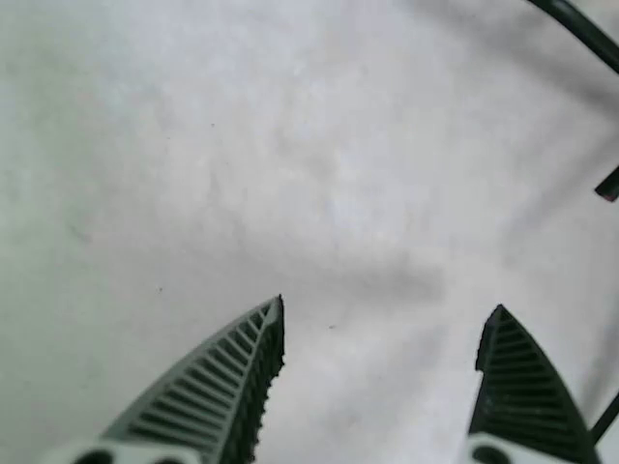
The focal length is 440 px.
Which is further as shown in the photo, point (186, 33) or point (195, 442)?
point (186, 33)

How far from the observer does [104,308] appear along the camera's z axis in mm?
142

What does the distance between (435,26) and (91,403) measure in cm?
15.9

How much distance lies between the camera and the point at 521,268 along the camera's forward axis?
126mm

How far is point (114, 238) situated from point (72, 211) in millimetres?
16

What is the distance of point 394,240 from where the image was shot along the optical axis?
0.129 meters

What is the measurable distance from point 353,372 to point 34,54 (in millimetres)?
137

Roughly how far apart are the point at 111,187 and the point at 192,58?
4.6 centimetres

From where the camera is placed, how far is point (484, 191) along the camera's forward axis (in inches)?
4.88

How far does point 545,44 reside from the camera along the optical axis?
11.7cm

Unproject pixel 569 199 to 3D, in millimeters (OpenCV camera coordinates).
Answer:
(72, -9, 122)

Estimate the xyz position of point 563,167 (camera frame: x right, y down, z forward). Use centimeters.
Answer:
(7.0, -1.8, 12.1)

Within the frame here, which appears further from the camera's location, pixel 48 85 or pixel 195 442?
pixel 48 85

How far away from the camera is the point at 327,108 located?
0.125 meters

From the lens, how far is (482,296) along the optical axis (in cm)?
12.9

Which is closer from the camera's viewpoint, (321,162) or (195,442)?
(195,442)

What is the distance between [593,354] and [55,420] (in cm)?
17.4

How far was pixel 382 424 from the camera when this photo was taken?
0.454 ft

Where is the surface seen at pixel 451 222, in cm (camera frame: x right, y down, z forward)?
(4.1, -0.3, 12.6)

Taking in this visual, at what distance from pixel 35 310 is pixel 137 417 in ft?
0.284

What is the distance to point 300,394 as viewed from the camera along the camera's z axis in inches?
5.50
